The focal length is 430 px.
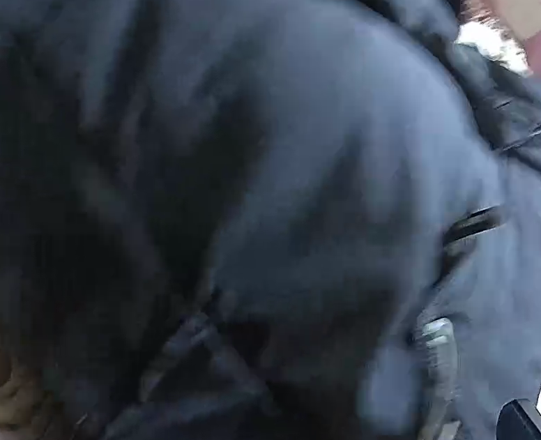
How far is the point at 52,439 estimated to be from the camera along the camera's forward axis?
99 mm

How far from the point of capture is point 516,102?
1.116 feet

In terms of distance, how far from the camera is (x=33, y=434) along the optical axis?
0.10m

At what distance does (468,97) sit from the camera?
10.83 inches
